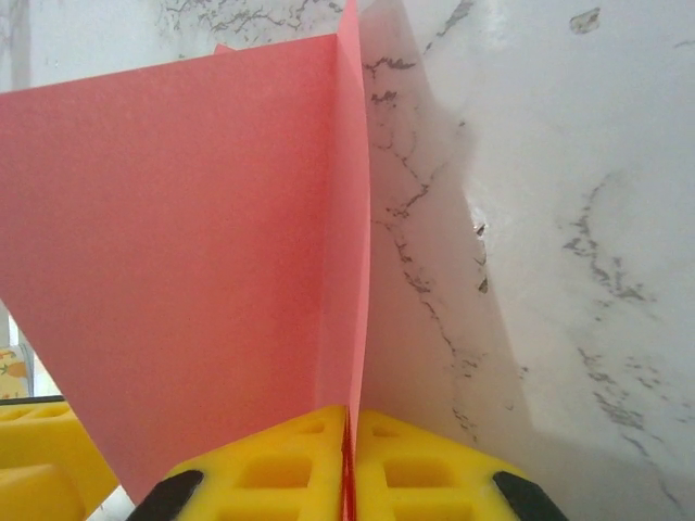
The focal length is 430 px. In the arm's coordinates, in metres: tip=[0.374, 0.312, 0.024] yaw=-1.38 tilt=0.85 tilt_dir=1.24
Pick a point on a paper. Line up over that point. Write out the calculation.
Paper: at (185, 200)
Spot straight below the gripper: (378, 416)
Offset right in the picture ≈ -0.029 m
Offset up in the picture ≈ 0.049 m
Picture right, in the arm's axes = (cos(yaw), sin(yaw)) = (cos(-1.38), sin(-1.38)) = (0.190, -0.982)
Picture up, in the arm's axes = (-sin(yaw), cos(yaw)) = (0.982, 0.190)
Move = offset right × picture right + offset up × picture up = -0.029 × (0.190, -0.982) + 0.049 × (0.982, 0.190) = (0.043, 0.038) m
Goal = tip + move = (0.374, 0.312) + (0.043, 0.038) = (0.417, 0.350) m
Length of the move = √(0.043² + 0.038²) = 0.057 m
Already lined up (within 0.02 m)? 0.057 ≥ 0.02, so no
